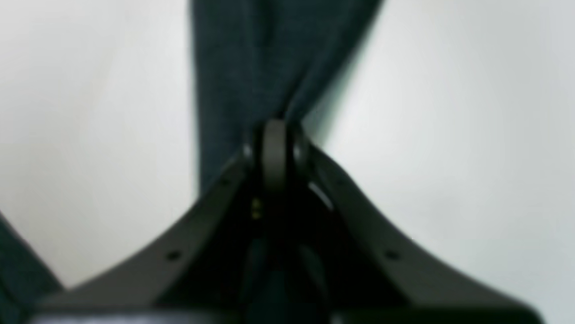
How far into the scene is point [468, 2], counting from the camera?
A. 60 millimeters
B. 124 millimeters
B.
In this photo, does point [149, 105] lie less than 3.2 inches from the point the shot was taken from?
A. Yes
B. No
B.
